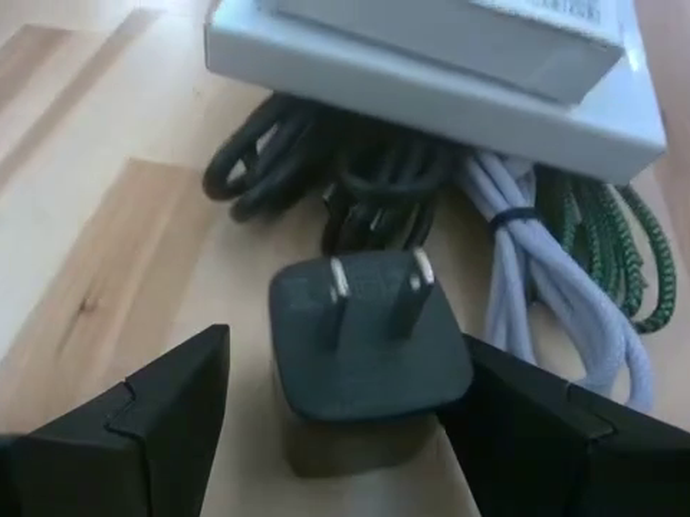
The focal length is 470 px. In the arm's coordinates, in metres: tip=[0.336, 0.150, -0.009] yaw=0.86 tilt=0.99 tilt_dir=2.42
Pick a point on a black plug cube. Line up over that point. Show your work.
Black plug cube: pixel (373, 358)
Going straight down, the gripper lands at: (332, 339)
Offset right in the image ~ 0.003 m
Offset up in the image ~ -0.019 m
Image right, in the arm's axes = (cos(yaw), sin(yaw)) = (cos(0.86), sin(0.86)) = (0.652, 0.758)
Image up, in the arm's axes = (-sin(yaw), cos(yaw)) = (-0.758, 0.652)
Move = offset right * image right + offset up * image up = 0.003 * (0.652, 0.758) + (-0.019) * (-0.758, 0.652) = (0.016, -0.010) m
New position = tip + move = (0.336, 0.150) + (0.016, -0.010) = (0.352, 0.140) m
Distance to move = sqrt(0.016**2 + (-0.010)**2) = 0.019 m
Lined up already (within 0.02 m)? 0.019 < 0.02, so yes
